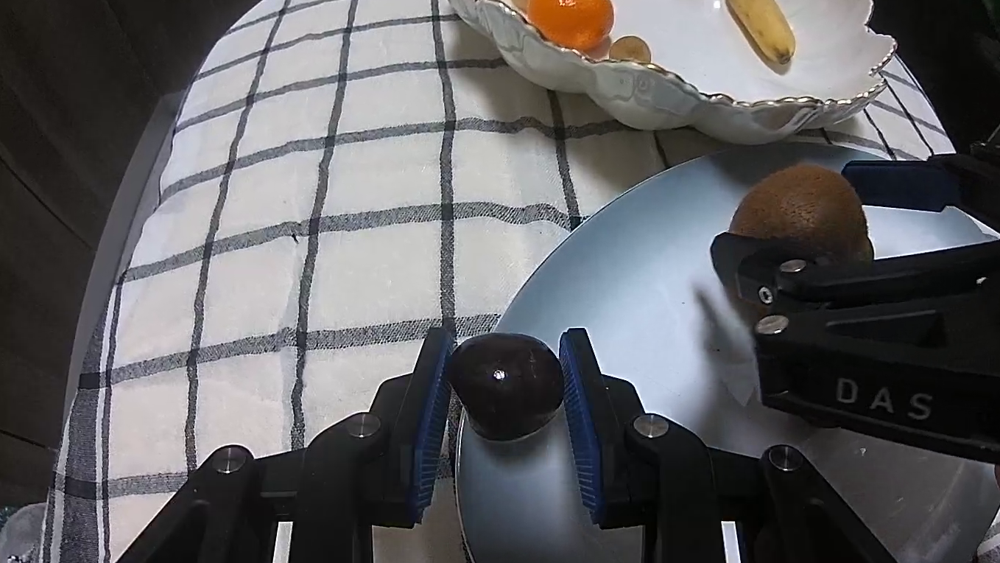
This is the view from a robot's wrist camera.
Q: Which side edge of the image does the kiwi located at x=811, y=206 fail to be nearer to than the dark cherry located at x=509, y=382, right or left?
A: left
Q: Which object has less sideways clearance from the picture's left border, the dark cherry located at x=509, y=382 or the kiwi?
A: the dark cherry
Q: Zoomed in at the top of this image and scrolling down, which of the dark cherry located at x=509, y=382 or the kiwi comes into view first?
A: the kiwi
